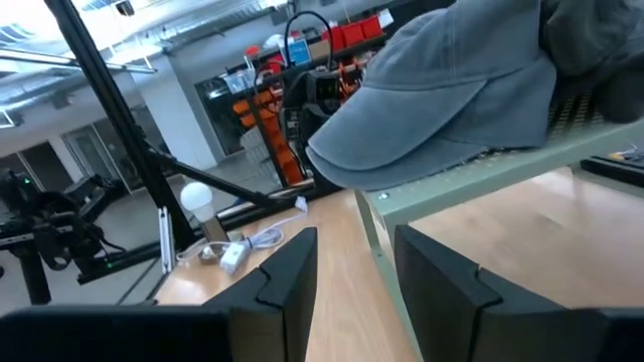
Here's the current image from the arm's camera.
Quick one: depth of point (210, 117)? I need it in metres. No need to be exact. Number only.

5.40

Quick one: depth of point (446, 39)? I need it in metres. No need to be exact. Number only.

0.23

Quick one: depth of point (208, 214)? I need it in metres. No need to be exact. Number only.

0.64

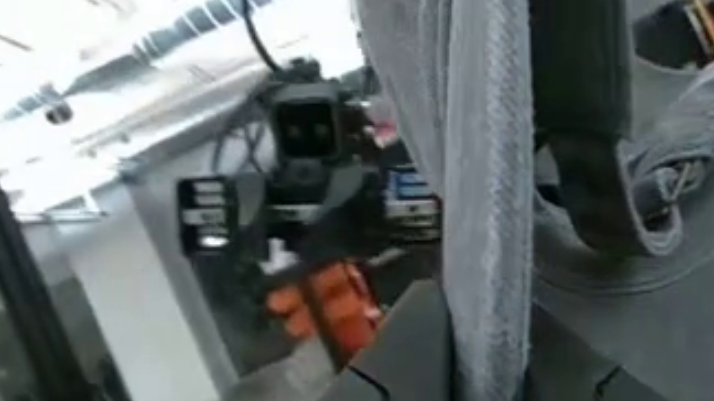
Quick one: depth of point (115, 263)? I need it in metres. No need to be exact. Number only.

5.67

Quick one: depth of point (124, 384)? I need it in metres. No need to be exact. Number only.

5.64

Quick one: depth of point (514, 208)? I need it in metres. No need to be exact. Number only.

0.08

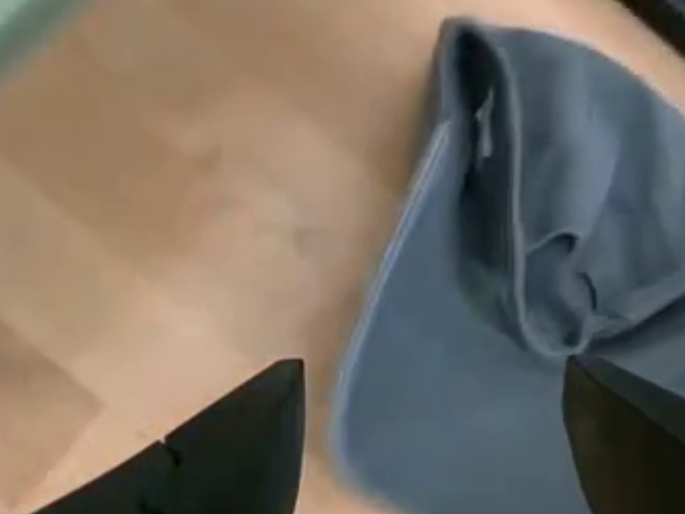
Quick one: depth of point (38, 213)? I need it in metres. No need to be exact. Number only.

0.27

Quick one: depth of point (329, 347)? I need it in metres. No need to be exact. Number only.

0.28

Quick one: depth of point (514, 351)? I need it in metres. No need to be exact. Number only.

0.28

